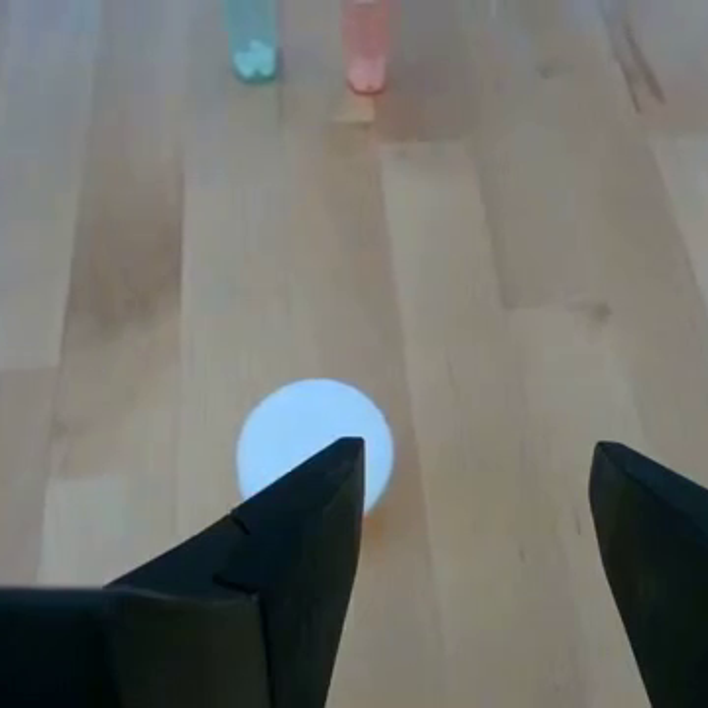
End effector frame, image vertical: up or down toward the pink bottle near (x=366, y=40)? Up.
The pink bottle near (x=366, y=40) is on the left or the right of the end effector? Left.
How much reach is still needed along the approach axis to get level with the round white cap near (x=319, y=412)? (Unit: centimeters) 7.6 cm.
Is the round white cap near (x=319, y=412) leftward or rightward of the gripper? Left.
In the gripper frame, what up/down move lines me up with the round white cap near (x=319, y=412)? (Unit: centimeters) Down 2.4 cm.
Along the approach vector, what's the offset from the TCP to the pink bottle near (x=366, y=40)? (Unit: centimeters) 24.0 cm.
